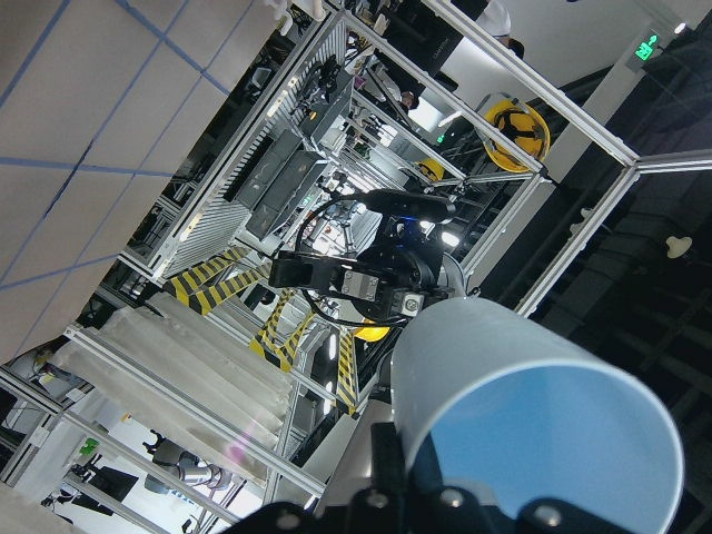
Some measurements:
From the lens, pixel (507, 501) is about 18 cm away.
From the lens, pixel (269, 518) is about 11 cm away.
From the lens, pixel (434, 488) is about 12 cm away.
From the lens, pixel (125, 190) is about 104 cm away.
